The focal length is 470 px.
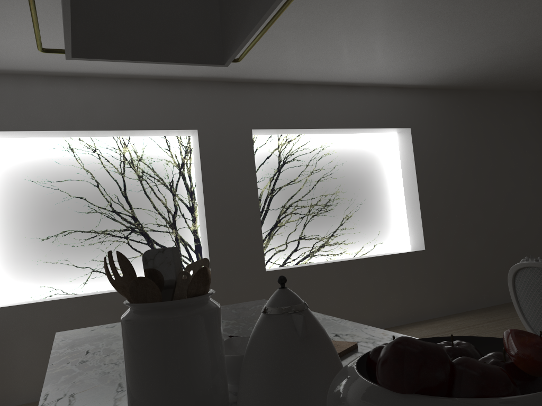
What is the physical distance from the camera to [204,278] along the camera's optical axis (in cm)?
79

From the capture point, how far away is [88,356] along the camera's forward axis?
4.42ft

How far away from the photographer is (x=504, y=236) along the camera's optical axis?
5206 millimetres

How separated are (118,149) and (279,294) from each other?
3.71 m

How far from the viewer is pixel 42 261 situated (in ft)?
12.4

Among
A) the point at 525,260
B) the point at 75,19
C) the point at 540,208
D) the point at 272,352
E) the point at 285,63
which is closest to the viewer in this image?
the point at 272,352

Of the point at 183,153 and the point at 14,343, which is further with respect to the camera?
the point at 183,153

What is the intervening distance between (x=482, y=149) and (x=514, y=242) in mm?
1103

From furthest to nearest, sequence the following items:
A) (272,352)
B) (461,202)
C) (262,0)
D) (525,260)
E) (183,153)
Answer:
1. (461,202)
2. (183,153)
3. (525,260)
4. (262,0)
5. (272,352)

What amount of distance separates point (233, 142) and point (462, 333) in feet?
8.39

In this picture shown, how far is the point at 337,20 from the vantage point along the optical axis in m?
3.10

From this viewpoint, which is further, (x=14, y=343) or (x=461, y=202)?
(x=461, y=202)

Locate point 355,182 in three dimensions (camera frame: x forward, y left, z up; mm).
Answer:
(5009, -901, 223)

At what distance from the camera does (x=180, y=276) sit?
77 centimetres

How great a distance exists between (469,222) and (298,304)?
15.8 ft

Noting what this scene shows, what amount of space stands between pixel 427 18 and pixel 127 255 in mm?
2996

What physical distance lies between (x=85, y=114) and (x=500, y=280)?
4482 mm

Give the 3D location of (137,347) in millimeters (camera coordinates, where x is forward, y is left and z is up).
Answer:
(755, 214, -233)

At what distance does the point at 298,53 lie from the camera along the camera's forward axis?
363cm

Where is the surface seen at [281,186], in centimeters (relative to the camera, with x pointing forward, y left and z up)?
(467, -11, 17)

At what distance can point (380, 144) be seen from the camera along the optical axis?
518 centimetres

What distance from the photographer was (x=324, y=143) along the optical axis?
16.1ft

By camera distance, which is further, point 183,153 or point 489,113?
point 489,113
